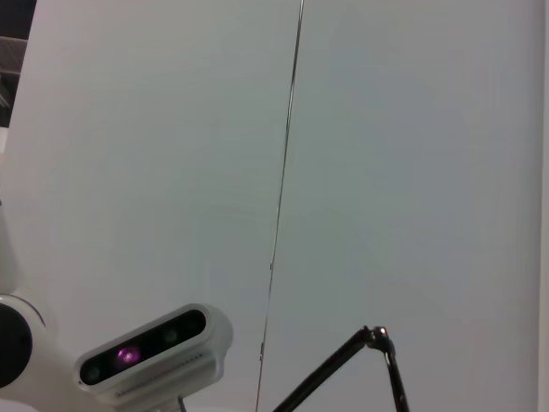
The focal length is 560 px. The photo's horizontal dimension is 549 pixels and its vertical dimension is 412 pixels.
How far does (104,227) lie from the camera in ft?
2.514

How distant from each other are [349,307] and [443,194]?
0.208 metres

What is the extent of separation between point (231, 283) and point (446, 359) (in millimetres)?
306

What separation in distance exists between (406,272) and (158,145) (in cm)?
38.7

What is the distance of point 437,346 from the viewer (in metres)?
0.760

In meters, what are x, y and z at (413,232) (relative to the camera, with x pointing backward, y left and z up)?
(-0.783, -0.194, -0.036)

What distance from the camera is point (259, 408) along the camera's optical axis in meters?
0.729

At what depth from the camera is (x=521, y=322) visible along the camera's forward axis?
77.5 cm

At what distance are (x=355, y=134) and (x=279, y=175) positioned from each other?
0.124 meters

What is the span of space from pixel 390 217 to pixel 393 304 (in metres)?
0.120

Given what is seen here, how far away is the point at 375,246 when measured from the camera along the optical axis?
775 millimetres

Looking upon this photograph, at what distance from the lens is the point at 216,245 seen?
766 mm

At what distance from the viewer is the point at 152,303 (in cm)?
74.6

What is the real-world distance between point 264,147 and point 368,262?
0.217m

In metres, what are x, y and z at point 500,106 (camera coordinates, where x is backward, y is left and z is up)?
(-0.823, -0.327, 0.144)

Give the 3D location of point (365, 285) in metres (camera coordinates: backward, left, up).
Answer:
(-0.765, -0.124, -0.109)

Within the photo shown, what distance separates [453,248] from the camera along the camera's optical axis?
2.569 ft

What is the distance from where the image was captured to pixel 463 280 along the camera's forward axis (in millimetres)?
777
